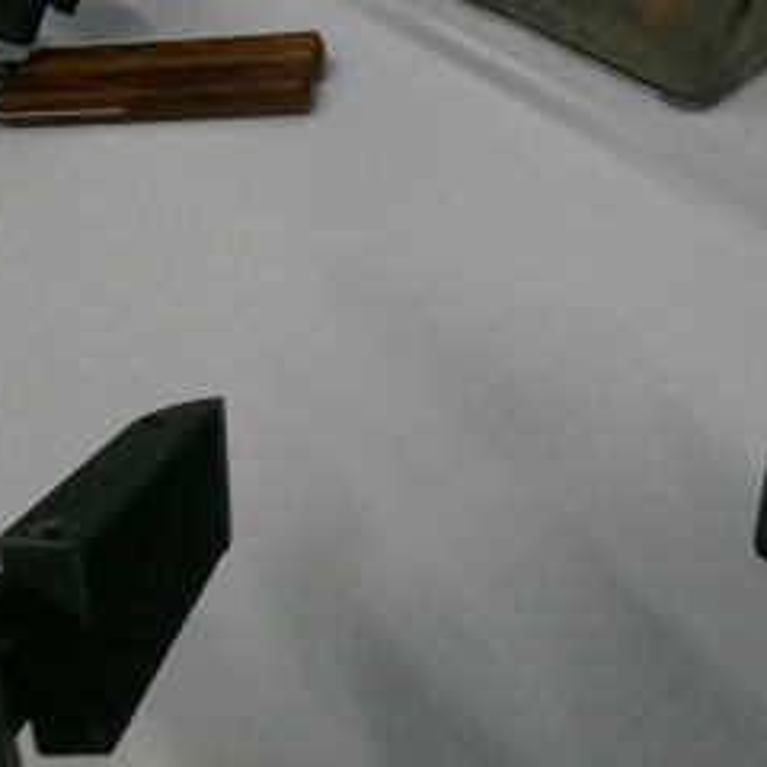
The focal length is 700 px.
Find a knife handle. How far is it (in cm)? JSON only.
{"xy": [218, 75], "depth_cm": 20.9}
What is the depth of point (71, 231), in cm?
18.6
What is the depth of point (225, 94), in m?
0.205
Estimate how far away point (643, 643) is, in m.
0.116
